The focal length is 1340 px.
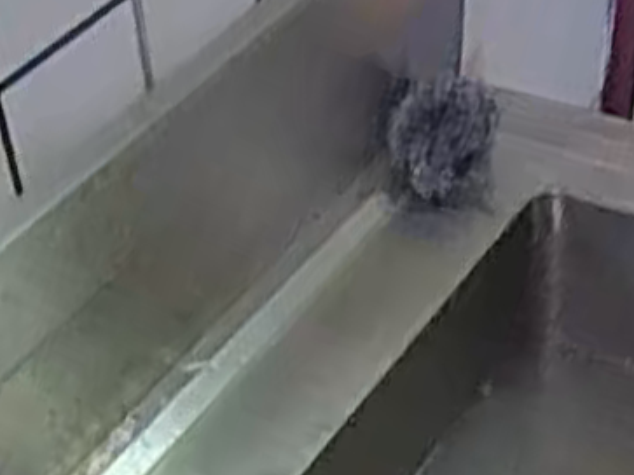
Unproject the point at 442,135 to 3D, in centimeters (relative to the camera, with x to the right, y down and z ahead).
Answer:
(7.4, -6.0, 82.0)

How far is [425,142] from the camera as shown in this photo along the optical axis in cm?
82.0

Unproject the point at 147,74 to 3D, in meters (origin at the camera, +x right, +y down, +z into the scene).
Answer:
(-0.084, -0.081, 0.668)

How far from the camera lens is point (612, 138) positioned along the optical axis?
0.837 metres

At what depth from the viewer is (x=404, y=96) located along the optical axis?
2.746ft

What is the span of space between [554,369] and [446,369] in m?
0.071

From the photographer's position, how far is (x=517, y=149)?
0.829 meters

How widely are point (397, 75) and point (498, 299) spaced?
0.509 feet

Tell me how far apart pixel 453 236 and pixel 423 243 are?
19 millimetres

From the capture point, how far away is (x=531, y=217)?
0.818 meters

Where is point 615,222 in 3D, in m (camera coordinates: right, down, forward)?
(0.172, -0.008, 0.801)

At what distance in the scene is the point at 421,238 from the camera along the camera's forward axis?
2.775 ft

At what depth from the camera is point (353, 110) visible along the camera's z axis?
81.5cm

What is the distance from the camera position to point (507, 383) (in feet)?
2.938

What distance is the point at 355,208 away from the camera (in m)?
0.835
